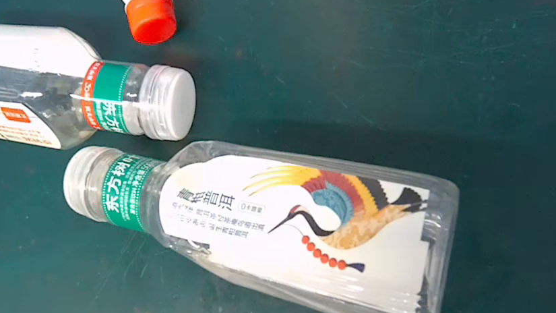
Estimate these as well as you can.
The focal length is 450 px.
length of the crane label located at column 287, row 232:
0.118 meters
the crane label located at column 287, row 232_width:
0.050 meters
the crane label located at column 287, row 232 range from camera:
0.186 meters
